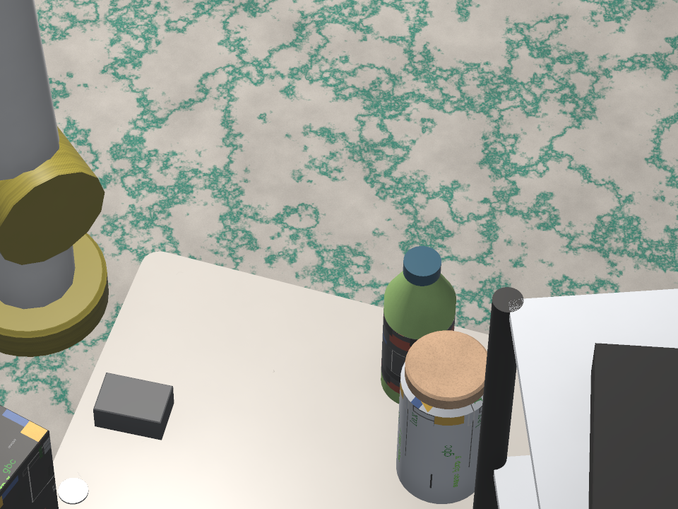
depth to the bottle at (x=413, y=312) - 7.4 ft
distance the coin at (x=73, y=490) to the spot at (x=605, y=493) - 2.1 ft
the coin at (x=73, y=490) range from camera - 7.6 ft
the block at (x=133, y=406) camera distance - 7.6 ft
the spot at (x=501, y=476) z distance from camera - 6.8 ft
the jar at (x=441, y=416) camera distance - 7.2 ft
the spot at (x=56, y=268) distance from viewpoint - 7.7 ft
